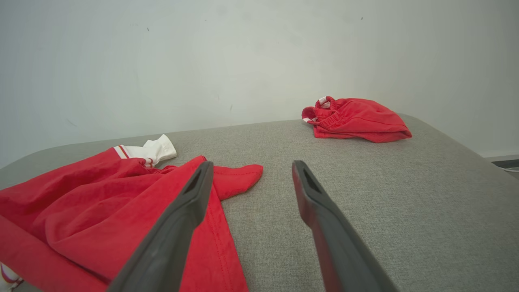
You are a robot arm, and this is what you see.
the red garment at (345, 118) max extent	7 inches
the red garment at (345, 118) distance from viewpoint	14 inches
